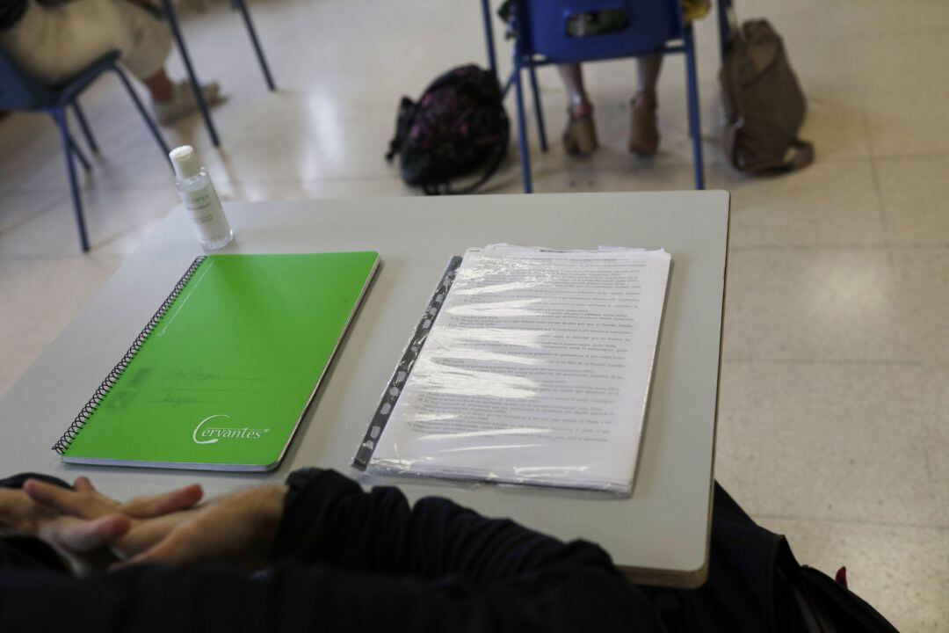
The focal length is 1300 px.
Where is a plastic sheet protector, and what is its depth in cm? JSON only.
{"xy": [525, 370], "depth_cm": 115.7}
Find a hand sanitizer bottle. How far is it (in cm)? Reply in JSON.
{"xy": [200, 200], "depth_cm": 138.3}
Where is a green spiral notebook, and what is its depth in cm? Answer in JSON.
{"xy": [224, 363], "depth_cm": 122.6}
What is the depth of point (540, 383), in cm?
114.1
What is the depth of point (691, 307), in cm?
120.5
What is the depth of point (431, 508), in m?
1.04
